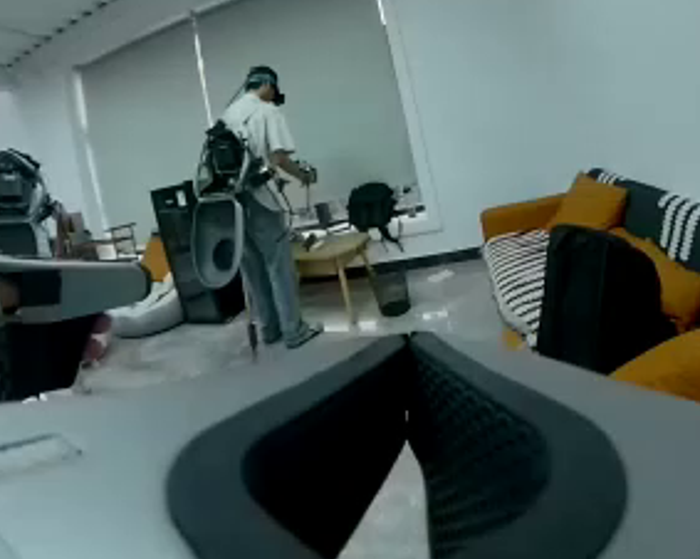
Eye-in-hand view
Camera-to-spot at (241,317) range? Use metres. 2.83 m
Say the depth of the spot at (584,332). Use metres. 0.74 m
How far does the camera sit from the spot at (159,30)? Use metres. 2.80 m
Can you measure the spot at (241,317) to the spot at (641,3)? Use metres. 2.93 m
Report the depth value at the spot at (115,340). Use metres. 2.96 m
From the camera, how far is the spot at (196,21)? Use metres. 2.70 m
From where this photo was taken, how far away is the spot at (260,285)? Use metres. 2.16 m
